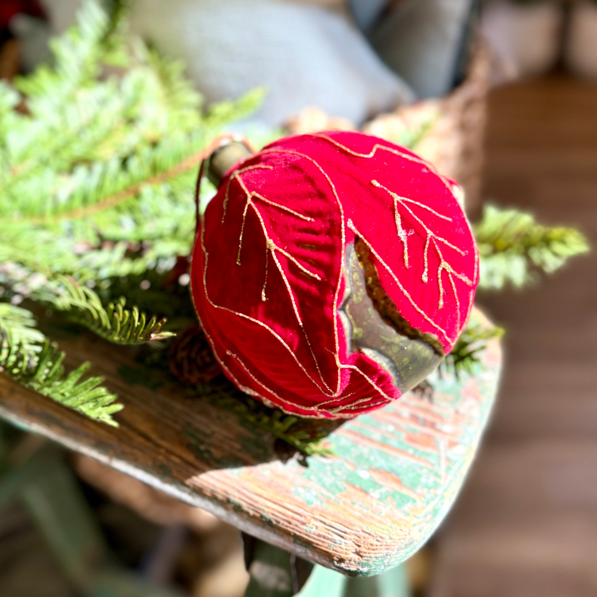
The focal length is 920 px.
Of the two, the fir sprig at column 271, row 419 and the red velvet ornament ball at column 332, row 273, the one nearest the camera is the red velvet ornament ball.
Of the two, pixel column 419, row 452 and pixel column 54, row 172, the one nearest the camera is pixel column 419, row 452.
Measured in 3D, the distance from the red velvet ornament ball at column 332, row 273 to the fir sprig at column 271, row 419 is 77 mm.
